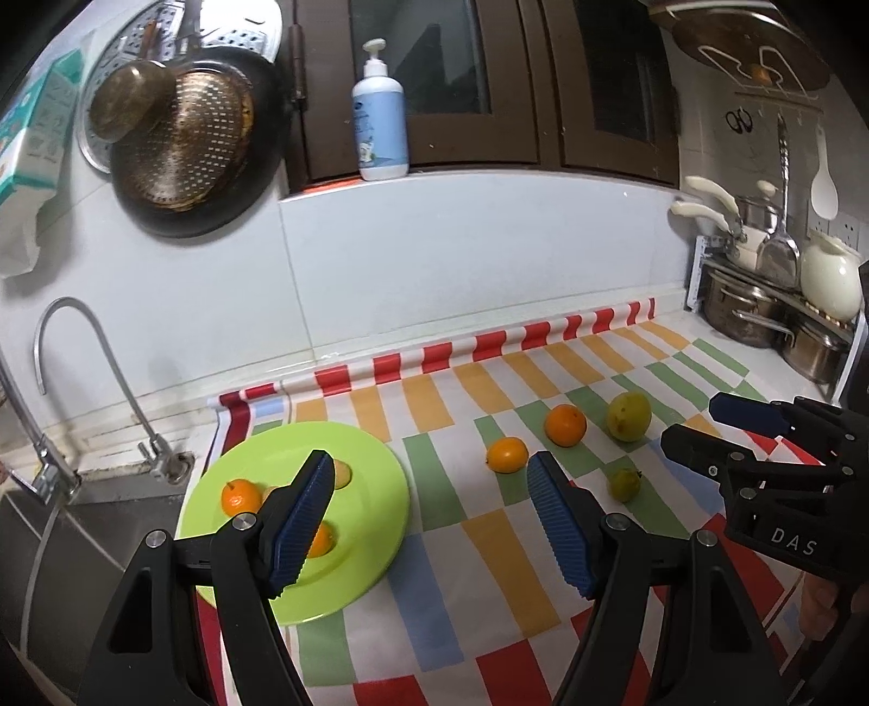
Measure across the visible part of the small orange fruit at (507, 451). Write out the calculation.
Actual span ≈ 3.4 cm
Opposite edges: (507, 436), (507, 474)
Apparent span = 474 - 436 = 38 px
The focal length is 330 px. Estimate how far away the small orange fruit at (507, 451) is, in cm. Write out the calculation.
Distance = focal length × actual span / apparent span = 330 × 3.4 / 38 = 29.5 cm
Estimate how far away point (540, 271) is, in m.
0.444
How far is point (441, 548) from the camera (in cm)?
22.9
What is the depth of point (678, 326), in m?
0.482
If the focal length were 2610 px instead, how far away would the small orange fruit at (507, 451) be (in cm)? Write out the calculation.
Distance = focal length × actual span / apparent span = 2610 × 3.4 / 38 = 233.5 cm
